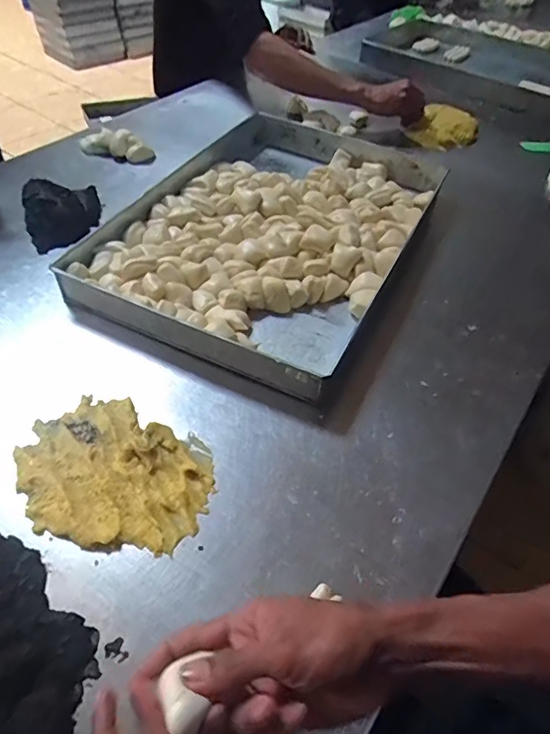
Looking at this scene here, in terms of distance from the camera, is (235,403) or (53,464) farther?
(235,403)

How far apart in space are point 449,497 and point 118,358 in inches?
17.50

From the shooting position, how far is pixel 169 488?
0.531m

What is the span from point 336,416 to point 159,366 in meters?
0.238

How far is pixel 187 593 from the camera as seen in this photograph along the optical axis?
467 mm

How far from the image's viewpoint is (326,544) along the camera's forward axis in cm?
50.9

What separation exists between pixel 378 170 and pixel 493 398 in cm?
54.5

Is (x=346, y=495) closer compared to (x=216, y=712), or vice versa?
(x=216, y=712)

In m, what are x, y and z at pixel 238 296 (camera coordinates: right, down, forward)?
(-0.050, -0.098, 0.706)

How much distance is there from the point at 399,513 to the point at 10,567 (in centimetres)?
38.0

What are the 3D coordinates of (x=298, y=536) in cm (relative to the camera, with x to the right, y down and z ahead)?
(2.3, 17.0, 51.4)

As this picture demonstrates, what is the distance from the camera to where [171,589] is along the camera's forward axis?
46.9cm

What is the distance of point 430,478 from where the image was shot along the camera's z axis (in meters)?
0.574

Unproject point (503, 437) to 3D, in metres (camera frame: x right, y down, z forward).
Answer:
(0.282, 0.087, 0.630)

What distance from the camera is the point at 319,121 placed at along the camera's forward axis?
3.858 ft

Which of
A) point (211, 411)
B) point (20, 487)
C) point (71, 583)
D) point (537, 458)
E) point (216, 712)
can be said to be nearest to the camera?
point (216, 712)

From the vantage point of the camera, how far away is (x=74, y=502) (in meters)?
0.512

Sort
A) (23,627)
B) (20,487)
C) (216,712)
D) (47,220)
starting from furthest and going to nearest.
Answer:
(47,220), (20,487), (23,627), (216,712)

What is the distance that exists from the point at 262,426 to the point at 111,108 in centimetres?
249.1

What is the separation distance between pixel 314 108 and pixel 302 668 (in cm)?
116.4

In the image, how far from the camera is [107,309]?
0.685 metres

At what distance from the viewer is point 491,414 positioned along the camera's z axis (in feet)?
2.135

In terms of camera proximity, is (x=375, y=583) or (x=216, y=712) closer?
(x=216, y=712)
